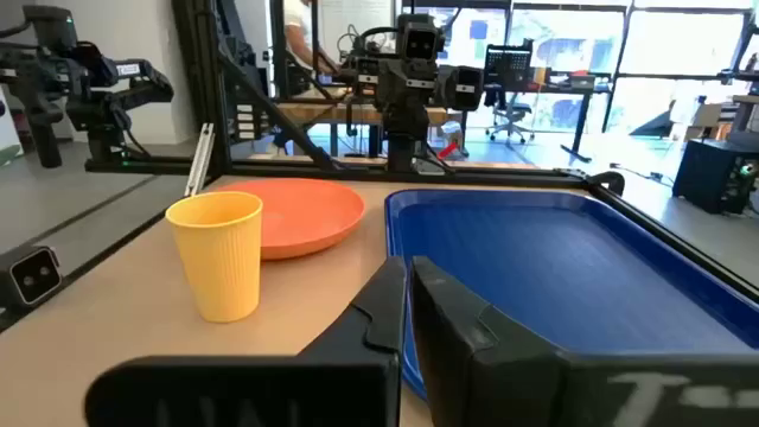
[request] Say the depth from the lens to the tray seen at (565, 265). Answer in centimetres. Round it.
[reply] 49
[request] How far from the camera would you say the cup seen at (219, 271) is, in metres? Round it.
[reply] 0.34
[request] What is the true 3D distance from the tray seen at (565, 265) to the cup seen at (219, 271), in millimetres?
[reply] 409
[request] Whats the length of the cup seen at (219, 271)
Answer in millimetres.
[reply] 126
